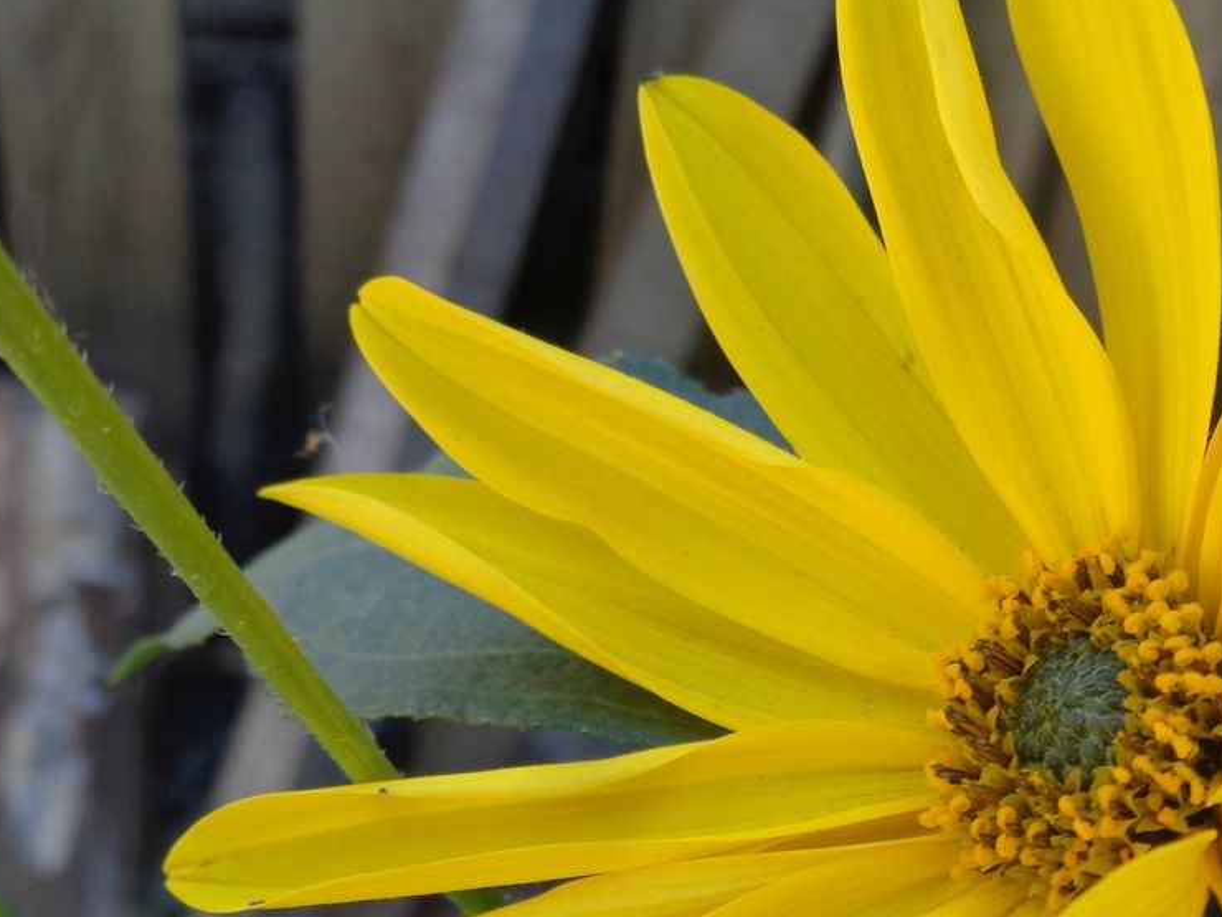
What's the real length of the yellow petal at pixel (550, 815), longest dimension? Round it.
It's 4 cm long.
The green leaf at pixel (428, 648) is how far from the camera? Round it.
Approximately 12 cm.
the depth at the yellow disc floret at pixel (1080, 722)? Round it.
The yellow disc floret at pixel (1080, 722) sits about 12 cm away.
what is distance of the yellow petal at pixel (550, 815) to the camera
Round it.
About 11 cm from the camera.
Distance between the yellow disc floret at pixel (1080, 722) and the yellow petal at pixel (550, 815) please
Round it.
Approximately 3 cm.
